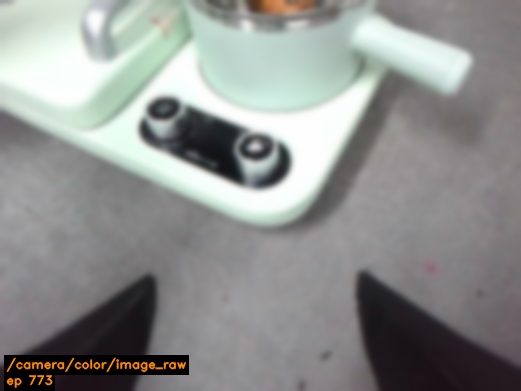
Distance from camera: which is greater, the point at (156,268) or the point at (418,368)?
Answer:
the point at (156,268)
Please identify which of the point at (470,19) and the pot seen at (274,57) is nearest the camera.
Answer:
the pot seen at (274,57)
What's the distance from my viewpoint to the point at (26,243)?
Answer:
around 36.5 centimeters
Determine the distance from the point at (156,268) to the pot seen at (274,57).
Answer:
around 19.1 centimeters
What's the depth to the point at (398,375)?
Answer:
around 9.4 centimeters
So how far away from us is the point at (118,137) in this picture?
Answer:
around 35.0 centimeters
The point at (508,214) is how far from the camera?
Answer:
around 35.9 centimeters
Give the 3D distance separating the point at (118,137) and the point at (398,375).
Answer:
around 30.9 centimeters
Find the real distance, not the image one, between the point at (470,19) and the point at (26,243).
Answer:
around 52.9 centimeters
